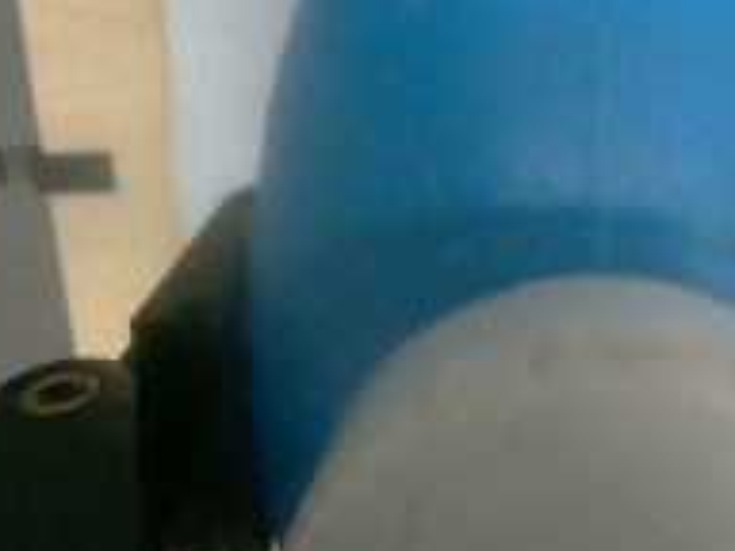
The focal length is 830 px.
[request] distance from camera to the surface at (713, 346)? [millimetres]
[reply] The depth is 63 mm.
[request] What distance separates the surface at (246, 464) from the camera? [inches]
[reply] I'd estimate 3.5 in.
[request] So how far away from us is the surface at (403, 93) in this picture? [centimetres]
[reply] It's roughly 7.8 cm from the lens.
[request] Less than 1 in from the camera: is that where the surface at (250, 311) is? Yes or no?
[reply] No.
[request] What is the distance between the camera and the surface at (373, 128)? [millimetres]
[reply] The camera is 79 mm from the surface at (373, 128).
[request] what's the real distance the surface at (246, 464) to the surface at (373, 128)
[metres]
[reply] Around 0.038 m, point to point.
